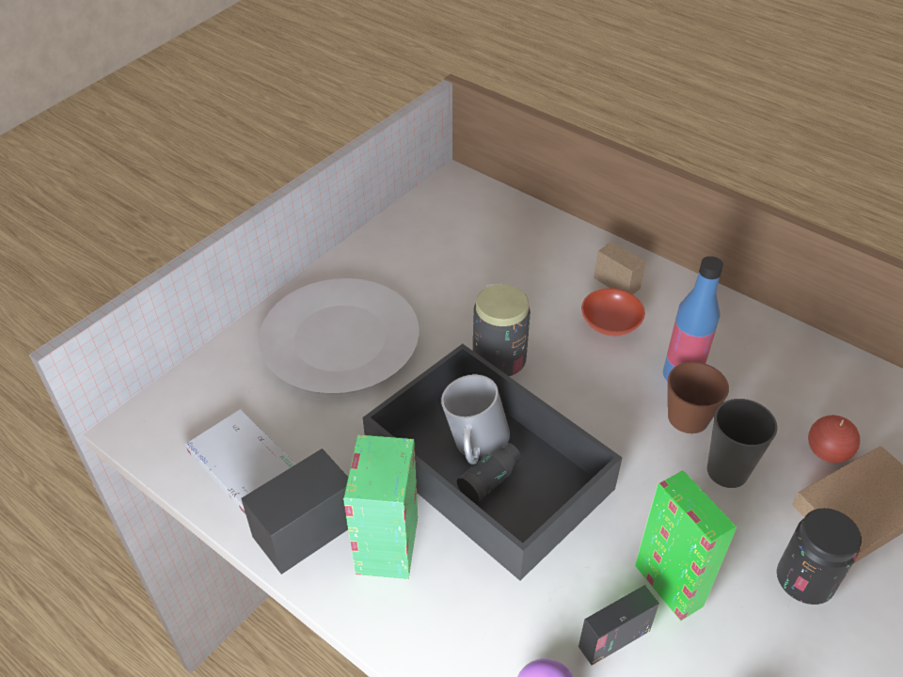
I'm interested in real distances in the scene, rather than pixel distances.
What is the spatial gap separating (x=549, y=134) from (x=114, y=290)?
64.89 inches

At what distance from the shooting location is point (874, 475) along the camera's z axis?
4.131ft

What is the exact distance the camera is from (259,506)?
115.1 cm

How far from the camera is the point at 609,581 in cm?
118.2

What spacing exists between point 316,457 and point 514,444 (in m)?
0.299

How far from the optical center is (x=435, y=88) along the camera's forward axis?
5.542 ft

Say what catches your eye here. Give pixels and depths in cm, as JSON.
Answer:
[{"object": "bottle", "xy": [696, 319], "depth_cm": 130.7}, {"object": "jar", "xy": [501, 327], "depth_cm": 134.3}]

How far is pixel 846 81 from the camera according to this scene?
3560 mm

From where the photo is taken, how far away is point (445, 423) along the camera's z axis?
4.457 ft

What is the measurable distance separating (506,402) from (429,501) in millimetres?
196

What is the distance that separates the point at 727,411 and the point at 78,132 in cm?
283.2

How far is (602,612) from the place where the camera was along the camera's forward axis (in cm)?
107.3

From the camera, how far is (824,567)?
1091mm

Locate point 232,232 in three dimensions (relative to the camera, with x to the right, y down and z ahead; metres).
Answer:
(-0.337, -0.163, 1.409)

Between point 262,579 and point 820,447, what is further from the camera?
point 820,447

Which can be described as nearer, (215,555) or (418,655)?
(418,655)

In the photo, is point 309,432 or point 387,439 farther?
point 309,432

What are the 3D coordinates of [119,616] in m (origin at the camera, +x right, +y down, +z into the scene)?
(-0.733, 0.614, 2.018)
